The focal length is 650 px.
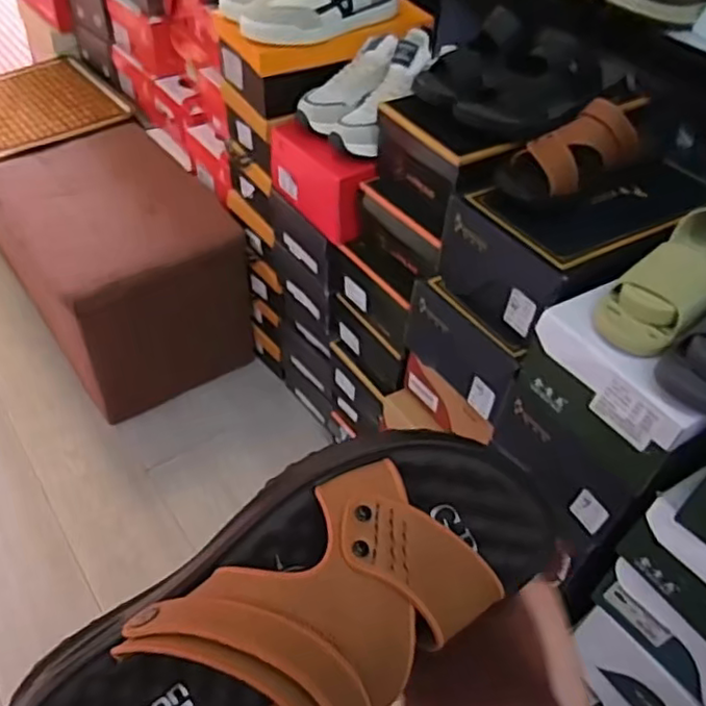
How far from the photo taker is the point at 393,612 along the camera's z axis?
252 mm

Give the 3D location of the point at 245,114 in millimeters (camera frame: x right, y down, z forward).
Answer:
(-200, -433, 1235)

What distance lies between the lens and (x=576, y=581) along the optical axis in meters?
0.872

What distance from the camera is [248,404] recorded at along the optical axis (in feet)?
5.045

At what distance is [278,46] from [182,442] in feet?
2.692

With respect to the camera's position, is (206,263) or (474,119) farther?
(206,263)

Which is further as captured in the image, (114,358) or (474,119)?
(114,358)

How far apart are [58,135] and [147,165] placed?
0.837 feet

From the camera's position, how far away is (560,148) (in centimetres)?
81.4

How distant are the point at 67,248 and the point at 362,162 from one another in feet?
2.311

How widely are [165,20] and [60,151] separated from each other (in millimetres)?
392

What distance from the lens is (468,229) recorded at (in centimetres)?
86.0

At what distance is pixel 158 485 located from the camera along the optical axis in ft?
4.455

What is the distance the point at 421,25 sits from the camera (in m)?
1.164

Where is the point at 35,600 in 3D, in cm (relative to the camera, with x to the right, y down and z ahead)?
(-58.5, 45.6, 113.0)

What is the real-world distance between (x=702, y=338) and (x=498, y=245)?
258 mm

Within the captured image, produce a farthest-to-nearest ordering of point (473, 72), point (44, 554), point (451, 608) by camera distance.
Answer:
point (44, 554) > point (473, 72) > point (451, 608)

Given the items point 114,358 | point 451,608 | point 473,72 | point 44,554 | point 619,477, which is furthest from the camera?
point 114,358

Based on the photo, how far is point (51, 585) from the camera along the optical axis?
3.800 ft

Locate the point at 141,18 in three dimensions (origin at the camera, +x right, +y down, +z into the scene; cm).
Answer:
(-51.3, -79.8, 162.3)

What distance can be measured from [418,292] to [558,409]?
268 mm

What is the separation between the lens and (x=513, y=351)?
0.834 m

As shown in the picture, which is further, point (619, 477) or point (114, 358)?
point (114, 358)
